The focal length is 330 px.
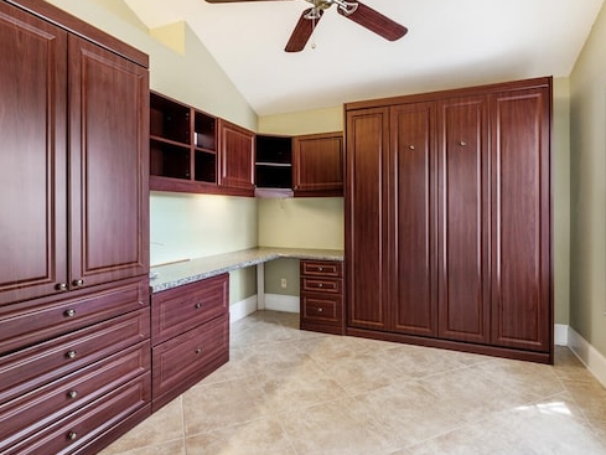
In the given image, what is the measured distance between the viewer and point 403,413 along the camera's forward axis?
215cm

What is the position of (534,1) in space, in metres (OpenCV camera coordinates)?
(1.80, -1.75, 2.56)

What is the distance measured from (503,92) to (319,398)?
2925mm

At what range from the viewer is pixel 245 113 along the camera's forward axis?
421 centimetres

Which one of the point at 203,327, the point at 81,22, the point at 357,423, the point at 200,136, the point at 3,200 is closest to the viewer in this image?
the point at 3,200

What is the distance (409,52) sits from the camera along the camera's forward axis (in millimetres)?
3174

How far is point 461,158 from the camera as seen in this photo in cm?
300

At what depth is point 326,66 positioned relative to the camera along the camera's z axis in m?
3.50

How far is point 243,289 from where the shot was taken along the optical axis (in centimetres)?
423

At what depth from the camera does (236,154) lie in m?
3.29

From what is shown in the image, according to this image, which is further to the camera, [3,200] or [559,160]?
[559,160]

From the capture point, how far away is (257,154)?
3905 millimetres

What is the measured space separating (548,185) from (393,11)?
1952 mm

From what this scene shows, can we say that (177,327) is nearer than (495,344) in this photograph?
Yes

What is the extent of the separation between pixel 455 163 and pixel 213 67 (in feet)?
8.78

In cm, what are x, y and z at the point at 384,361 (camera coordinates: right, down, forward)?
(72, 118, 292)

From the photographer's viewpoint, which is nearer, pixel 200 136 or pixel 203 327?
pixel 203 327

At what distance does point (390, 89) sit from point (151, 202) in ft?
9.12

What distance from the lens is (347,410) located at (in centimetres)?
219

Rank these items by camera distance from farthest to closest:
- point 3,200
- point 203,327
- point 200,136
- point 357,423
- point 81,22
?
point 200,136, point 203,327, point 357,423, point 81,22, point 3,200

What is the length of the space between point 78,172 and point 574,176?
12.8ft

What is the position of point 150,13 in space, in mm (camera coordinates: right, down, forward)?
(-1380, -1944, 3015)

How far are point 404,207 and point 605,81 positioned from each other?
5.68 feet
